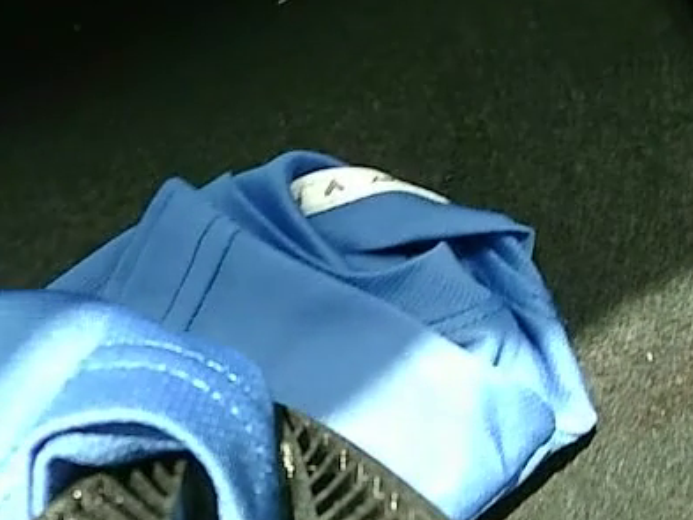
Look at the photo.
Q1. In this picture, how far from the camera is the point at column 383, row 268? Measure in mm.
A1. 179 mm

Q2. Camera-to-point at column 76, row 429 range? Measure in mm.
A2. 110 mm

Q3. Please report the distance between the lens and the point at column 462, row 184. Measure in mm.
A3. 207 mm

